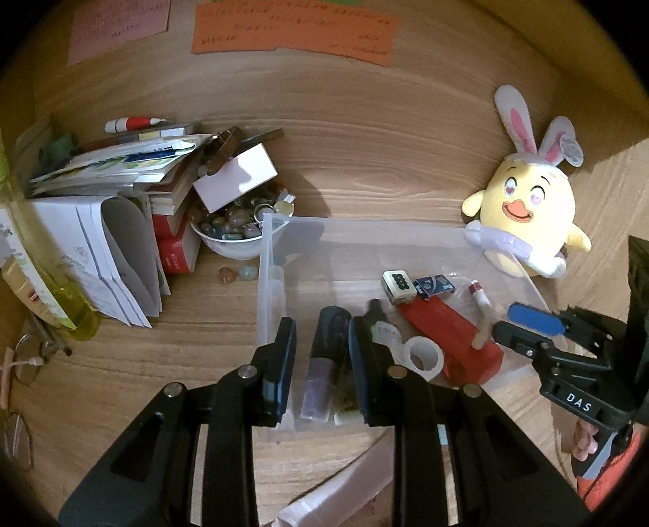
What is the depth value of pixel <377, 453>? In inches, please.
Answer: The depth is 5.6 inches.
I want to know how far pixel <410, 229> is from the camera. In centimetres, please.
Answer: Looks like 22.1 centimetres.
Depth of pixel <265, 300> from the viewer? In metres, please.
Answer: The camera is 0.138 metres from pixel <265, 300>.
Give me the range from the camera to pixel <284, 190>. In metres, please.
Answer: Roughly 0.251 metres.
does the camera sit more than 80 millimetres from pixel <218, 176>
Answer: yes
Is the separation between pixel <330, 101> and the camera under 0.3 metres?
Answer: yes
